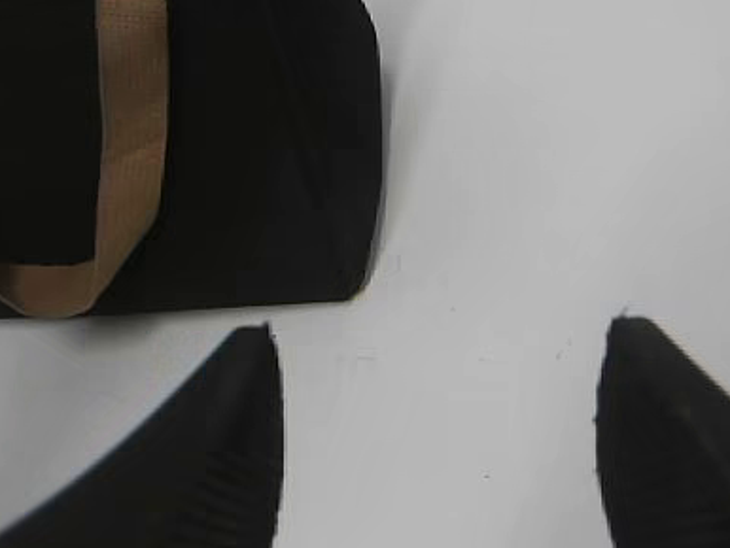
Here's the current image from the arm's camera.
Question: Estimate how far the bag near 108,70 sits to the left or right of the gripper tips. (in cm)
Answer: Left: 12.4 cm

Question: Is the bag near 108,70 still farther away than 10 cm along the line the tool tip is pointing?
Answer: Yes

